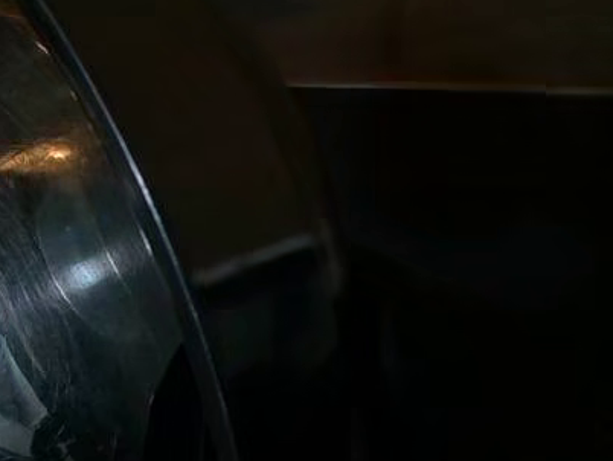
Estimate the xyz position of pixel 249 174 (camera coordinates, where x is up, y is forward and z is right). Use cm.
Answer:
(0.7, 7.3, -0.7)

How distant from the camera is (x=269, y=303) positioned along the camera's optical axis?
0.072 metres

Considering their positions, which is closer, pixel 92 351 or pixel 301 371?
pixel 301 371

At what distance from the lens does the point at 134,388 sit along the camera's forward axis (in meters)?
0.148

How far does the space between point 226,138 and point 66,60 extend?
2.1 centimetres

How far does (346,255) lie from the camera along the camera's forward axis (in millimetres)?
86

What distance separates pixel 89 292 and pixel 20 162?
35mm

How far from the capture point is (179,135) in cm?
6.5

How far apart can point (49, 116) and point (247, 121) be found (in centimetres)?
7.3

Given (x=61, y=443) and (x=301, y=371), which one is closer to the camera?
(x=301, y=371)

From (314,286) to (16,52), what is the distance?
87mm

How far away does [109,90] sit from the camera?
0.059m

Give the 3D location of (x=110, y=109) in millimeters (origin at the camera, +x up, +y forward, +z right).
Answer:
(12, 58, -19)

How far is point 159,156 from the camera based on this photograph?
6.2 centimetres

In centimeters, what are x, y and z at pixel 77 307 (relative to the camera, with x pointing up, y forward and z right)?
(-1.9, 14.9, -5.6)

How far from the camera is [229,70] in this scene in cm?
7.6

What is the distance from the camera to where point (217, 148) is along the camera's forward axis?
0.228 feet

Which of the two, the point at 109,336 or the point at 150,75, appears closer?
the point at 150,75

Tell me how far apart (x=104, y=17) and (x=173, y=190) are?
2.0 cm

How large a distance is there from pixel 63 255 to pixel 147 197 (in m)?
0.096

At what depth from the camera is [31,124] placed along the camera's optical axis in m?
0.131
